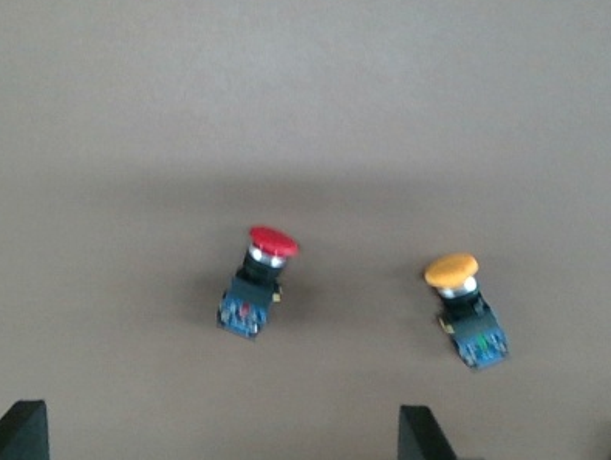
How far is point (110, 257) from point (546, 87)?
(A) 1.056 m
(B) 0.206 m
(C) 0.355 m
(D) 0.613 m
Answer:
C
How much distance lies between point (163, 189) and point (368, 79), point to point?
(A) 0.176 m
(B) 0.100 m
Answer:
A
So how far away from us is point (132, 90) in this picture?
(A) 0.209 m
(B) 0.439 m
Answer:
B
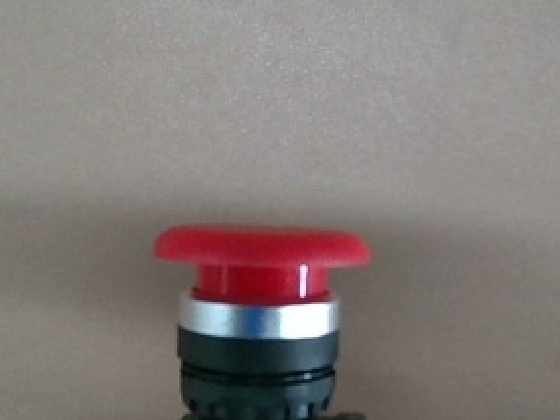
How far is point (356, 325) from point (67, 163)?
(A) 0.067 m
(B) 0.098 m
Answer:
B
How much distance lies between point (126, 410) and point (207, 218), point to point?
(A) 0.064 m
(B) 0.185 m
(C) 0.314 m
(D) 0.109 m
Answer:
A
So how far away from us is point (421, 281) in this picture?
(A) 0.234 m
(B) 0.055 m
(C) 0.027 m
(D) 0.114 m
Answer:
A
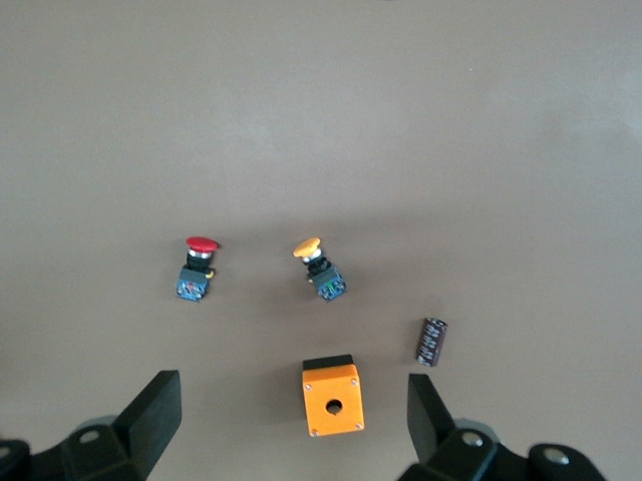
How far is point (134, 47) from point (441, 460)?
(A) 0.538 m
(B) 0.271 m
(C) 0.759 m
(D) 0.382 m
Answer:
A
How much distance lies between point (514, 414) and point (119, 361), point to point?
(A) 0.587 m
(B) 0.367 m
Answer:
A
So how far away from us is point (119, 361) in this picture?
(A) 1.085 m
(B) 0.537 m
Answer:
B
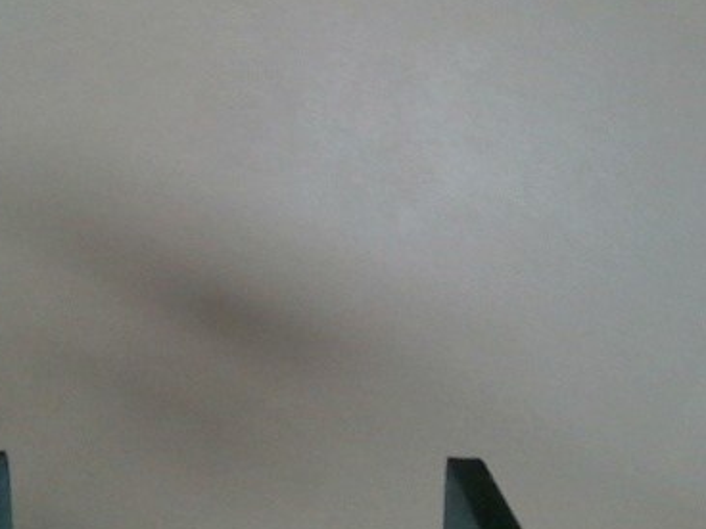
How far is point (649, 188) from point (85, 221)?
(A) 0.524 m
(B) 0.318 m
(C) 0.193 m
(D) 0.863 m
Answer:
B
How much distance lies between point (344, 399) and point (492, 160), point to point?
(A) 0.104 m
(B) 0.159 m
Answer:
B
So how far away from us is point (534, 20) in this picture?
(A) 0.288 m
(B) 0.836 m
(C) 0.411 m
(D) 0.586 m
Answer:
C
